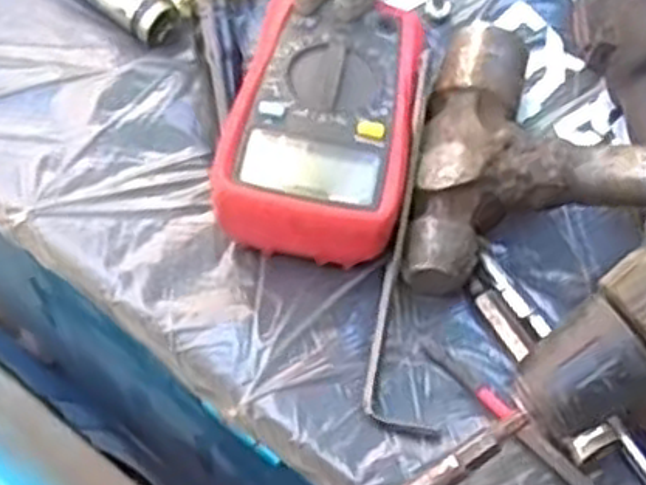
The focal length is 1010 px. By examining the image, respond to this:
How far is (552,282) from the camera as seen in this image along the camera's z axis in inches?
17.55

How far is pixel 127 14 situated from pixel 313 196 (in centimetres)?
14.4

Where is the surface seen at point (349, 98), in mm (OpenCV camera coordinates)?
(12, -62, 438)

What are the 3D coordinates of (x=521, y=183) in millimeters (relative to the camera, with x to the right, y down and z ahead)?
(84, -25, 426)

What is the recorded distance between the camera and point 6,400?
0.576 metres

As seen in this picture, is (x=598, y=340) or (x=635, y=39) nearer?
(x=598, y=340)

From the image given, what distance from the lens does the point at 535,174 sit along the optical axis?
424mm

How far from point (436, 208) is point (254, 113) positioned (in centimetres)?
8.6

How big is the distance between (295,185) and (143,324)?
8.8 centimetres

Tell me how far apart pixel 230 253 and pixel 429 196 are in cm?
8.9

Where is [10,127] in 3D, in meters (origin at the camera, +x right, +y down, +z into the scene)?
(-0.139, -0.051, 0.460)

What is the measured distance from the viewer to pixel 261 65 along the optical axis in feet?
1.479

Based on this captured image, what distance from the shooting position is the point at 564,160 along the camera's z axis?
1.376 feet

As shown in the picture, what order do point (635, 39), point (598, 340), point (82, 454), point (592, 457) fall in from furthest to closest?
point (82, 454) → point (635, 39) → point (592, 457) → point (598, 340)

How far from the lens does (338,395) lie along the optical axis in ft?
1.354

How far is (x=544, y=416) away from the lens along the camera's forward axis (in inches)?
13.87

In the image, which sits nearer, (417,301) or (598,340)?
(598,340)

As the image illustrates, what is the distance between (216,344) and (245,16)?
169 millimetres

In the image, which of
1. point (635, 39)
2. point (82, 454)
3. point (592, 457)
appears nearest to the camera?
point (592, 457)

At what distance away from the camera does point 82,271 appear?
436 mm

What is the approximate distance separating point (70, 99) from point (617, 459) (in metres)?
0.285

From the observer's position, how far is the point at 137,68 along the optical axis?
476 millimetres

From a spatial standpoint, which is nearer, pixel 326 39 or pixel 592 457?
pixel 592 457
